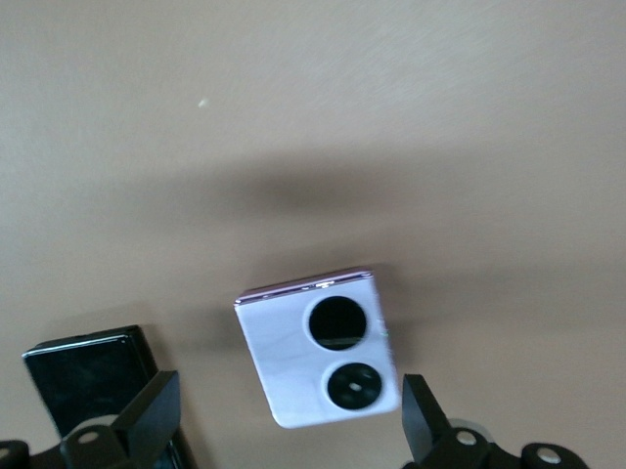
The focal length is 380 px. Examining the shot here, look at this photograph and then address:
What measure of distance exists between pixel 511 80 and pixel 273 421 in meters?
0.23

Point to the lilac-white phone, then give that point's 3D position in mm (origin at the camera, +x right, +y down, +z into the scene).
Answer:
[319, 362], at (2, 66, 204)

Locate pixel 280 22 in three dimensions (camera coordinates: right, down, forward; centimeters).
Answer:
(-1.6, -9.9, 17.3)

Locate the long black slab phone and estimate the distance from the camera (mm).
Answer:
(92,376), 221 mm

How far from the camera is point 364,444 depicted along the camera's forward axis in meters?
0.24

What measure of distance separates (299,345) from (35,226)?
0.526 feet

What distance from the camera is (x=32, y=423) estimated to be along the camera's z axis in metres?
0.25

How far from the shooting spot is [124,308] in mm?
220

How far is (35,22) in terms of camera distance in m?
0.18

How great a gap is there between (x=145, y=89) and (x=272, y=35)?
0.222ft

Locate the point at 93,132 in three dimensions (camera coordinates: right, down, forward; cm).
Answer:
(-11.4, -5.4, 19.2)

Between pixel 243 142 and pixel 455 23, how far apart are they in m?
0.11

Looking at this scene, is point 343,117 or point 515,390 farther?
point 515,390

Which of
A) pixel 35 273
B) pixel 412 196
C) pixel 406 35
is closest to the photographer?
pixel 406 35

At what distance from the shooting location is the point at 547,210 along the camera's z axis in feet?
0.62

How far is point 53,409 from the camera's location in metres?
0.23

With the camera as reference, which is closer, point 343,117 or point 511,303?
point 343,117

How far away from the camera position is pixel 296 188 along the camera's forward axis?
194mm

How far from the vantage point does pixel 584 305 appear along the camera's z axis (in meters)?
0.20
